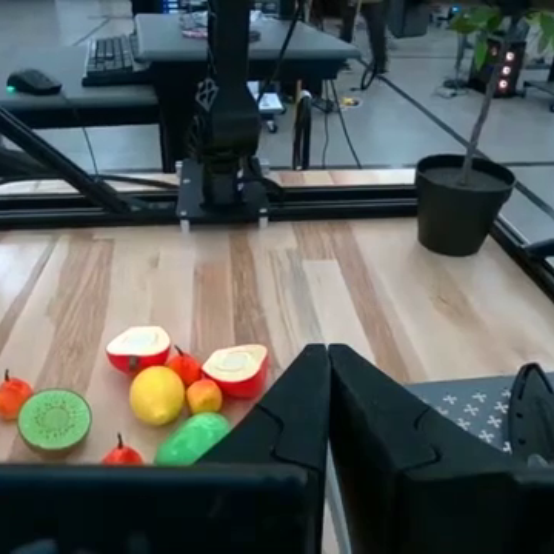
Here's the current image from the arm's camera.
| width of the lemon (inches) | 1.6 |
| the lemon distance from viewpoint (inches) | 15.4 |
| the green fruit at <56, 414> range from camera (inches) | 14.6 |
